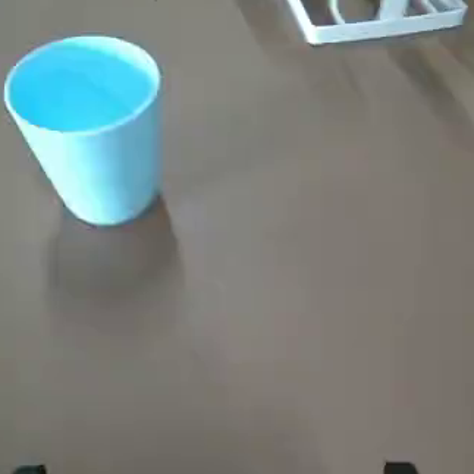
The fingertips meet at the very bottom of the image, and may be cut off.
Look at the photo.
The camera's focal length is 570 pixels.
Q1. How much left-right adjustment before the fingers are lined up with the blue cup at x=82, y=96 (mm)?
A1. Probably 87 mm to the left.

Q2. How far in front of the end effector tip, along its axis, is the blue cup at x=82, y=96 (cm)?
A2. 17.7 cm from the fingertips.

